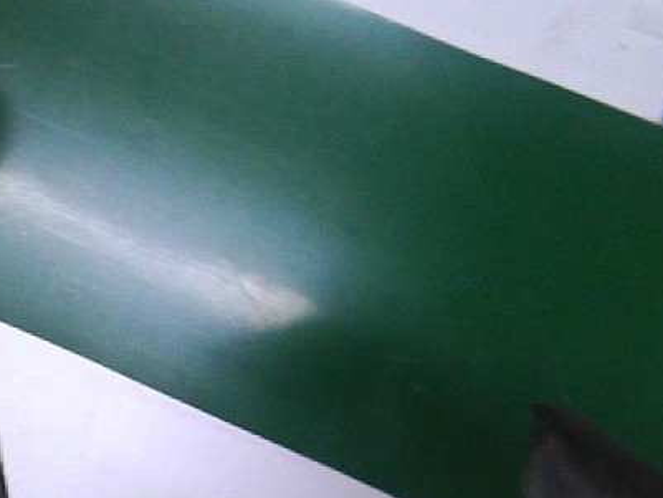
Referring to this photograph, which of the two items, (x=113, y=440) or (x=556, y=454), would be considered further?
(x=113, y=440)

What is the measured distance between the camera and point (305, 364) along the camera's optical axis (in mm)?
268

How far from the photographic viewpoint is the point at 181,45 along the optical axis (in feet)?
0.912

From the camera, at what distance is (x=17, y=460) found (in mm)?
329

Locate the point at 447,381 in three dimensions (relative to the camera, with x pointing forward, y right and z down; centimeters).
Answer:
(27.1, 3.8, 4.3)

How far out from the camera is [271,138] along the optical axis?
0.275 metres

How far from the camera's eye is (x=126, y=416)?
1.092ft

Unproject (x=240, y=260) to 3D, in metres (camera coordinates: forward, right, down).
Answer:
(0.271, -0.030, 0.004)

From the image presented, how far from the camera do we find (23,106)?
273mm

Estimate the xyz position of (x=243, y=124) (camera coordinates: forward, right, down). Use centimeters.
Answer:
(27.5, -3.0, -4.2)

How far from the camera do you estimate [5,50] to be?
0.907 ft

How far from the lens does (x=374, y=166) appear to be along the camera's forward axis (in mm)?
276

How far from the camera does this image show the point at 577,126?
0.920 ft

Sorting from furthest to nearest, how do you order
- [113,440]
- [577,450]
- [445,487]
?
[113,440] → [445,487] → [577,450]

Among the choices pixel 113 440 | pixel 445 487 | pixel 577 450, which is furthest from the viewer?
pixel 113 440

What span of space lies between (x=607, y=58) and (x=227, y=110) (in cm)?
17.4

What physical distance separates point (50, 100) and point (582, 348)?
0.196 meters

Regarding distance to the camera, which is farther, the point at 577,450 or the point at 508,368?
the point at 508,368

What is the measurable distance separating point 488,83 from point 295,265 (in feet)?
0.292

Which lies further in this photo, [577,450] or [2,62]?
[2,62]

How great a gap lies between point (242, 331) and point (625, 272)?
0.417ft

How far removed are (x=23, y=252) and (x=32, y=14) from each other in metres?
0.084

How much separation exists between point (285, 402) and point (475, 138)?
10.8cm
